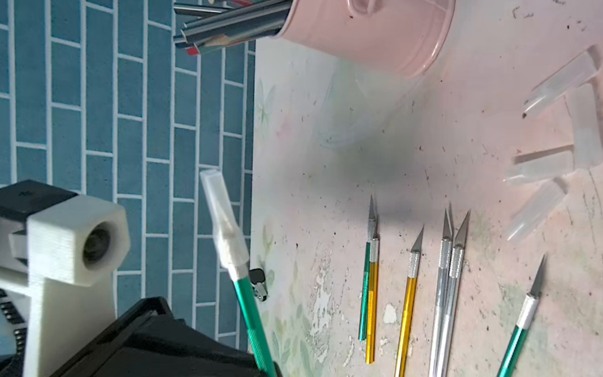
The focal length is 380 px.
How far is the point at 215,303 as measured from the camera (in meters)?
0.810

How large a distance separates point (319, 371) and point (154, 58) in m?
0.579

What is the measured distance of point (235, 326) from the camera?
0.825 meters

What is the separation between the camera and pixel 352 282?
1.324ft

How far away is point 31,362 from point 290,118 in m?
0.463

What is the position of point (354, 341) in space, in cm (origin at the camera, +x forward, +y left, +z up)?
(39.3, -5.6, -15.3)

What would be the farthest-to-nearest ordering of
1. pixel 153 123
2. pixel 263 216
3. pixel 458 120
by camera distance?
pixel 153 123 → pixel 263 216 → pixel 458 120

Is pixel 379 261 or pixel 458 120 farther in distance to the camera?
pixel 379 261

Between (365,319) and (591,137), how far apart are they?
0.263 m

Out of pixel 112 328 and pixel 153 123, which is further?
pixel 153 123

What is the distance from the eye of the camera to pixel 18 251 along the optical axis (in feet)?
0.609

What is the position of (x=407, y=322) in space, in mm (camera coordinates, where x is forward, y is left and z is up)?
(306, -91, -107)

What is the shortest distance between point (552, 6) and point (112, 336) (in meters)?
0.288

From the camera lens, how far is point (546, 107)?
0.673 feet

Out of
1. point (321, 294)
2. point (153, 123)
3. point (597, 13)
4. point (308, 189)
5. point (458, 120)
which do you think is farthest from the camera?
point (153, 123)

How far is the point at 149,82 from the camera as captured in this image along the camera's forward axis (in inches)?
30.47

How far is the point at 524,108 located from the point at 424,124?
3.85 inches

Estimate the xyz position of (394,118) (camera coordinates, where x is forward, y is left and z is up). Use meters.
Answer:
(0.351, -0.088, 0.059)

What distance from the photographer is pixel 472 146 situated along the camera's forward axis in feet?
0.845

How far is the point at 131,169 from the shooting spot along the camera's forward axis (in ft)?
2.499

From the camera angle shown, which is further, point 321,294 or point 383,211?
point 321,294

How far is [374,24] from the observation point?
0.275 metres

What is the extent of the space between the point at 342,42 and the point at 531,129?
144mm
